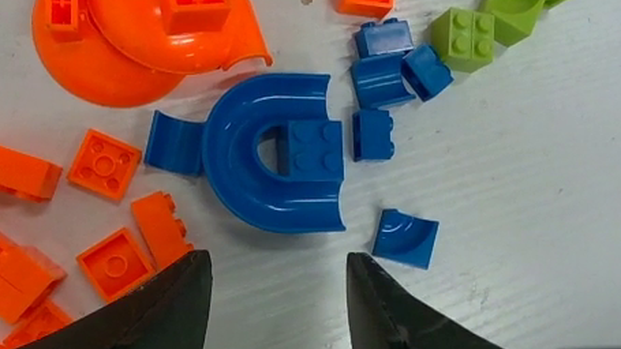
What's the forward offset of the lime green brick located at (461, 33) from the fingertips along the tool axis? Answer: 0.067 meters
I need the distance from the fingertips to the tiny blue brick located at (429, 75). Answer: 0.076 meters
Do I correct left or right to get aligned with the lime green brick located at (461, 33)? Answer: right
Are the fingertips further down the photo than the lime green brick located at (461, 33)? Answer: yes
